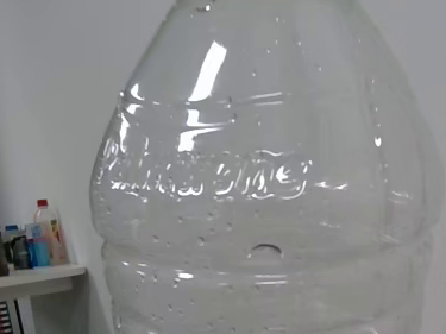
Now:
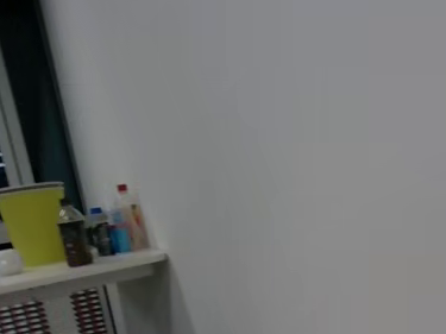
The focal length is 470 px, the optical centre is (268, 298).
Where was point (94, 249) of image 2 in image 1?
[11, 264]
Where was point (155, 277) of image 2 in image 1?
[73, 292]
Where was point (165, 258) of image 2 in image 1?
[85, 272]
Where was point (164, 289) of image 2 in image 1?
[83, 304]
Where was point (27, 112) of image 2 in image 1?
out of view
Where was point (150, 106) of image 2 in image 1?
[74, 123]
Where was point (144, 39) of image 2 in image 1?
[70, 60]
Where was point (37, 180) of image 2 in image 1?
out of view
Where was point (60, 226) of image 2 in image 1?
out of view
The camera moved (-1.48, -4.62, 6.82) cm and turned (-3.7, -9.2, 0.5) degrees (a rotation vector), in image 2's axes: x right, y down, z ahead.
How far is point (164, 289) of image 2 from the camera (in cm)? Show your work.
In image 1: (83, 304)
Lens distortion: small
Corrected for the turn = (83, 304) rotated by (3.7, 9.2, -0.5) degrees = (165, 275)
Parallax in y = 275 - 289 = -14 px
Pixels from centre = 275 - 298 = -23 px
Depth = (focal length * move down - pixels from centre * move ahead) / parallax = (470 * (-4.62) - (-23) * 6.82) / (-14) = (-2171.4 - (-156.86)) / (-14) = -2014.54 / (-14) = 143.9 cm
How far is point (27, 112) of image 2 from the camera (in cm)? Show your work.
In image 1: out of view, so can't triangulate
Depth by eye ~ 303.9 cm
